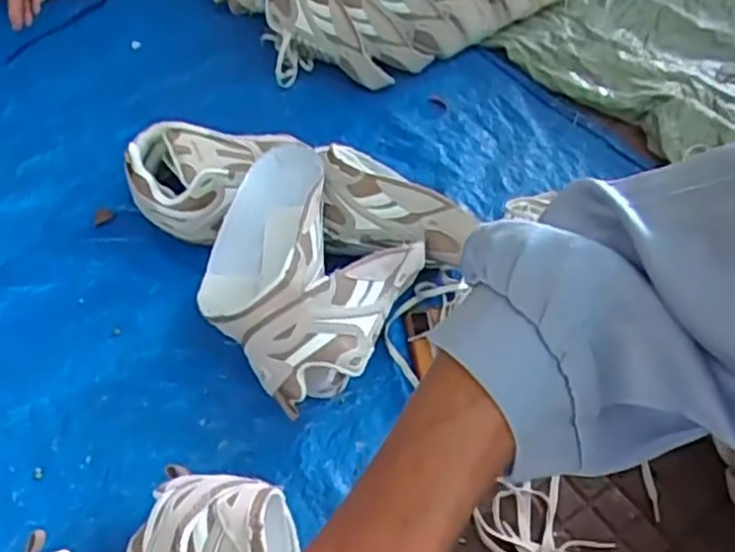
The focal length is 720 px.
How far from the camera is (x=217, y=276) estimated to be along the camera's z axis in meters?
0.859

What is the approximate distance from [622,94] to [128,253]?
31.81 inches

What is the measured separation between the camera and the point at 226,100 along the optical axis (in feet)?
3.642

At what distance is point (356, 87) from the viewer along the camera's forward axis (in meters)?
1.138

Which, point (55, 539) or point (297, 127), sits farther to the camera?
point (297, 127)

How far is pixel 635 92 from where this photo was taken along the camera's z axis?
1.160 meters

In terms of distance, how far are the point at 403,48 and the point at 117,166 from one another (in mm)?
477

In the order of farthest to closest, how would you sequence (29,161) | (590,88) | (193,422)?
1. (590,88)
2. (29,161)
3. (193,422)

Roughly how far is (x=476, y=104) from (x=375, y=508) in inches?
38.89

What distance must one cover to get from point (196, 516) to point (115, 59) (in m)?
0.861

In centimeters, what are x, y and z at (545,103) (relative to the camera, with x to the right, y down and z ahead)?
(29.2, -28.2, 117.3)

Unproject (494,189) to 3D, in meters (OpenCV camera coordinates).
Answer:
(0.186, -0.127, 1.050)

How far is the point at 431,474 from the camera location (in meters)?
0.263

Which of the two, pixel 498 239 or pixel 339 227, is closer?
pixel 498 239

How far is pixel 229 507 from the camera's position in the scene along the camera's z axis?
566mm

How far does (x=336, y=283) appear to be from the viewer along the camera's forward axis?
0.736m

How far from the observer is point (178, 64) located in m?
1.146

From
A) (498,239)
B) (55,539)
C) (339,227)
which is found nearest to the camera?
(498,239)

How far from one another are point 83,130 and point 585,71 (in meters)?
0.791

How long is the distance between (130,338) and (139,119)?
376 millimetres

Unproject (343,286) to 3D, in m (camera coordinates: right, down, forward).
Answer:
(-0.025, 0.011, 0.744)

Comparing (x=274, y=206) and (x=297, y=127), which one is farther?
(x=297, y=127)

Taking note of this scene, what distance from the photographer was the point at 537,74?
1.188 m
